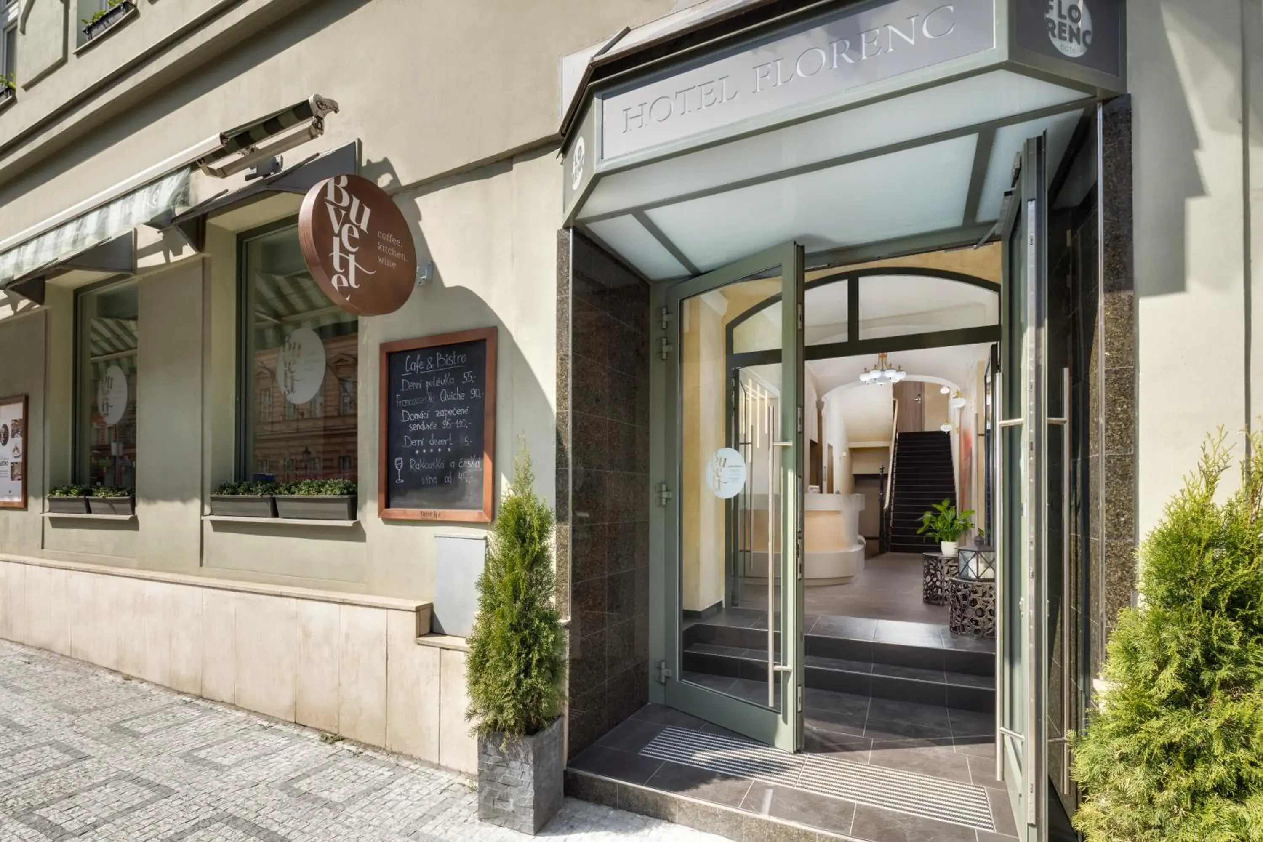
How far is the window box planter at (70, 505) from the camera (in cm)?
687.1
